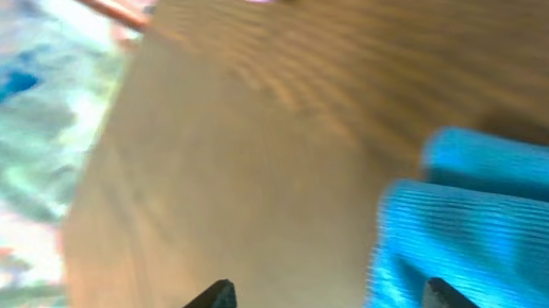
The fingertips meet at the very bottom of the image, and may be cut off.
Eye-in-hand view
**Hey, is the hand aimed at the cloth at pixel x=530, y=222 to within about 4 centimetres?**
No.

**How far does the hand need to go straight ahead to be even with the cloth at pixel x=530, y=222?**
2.1 centimetres.

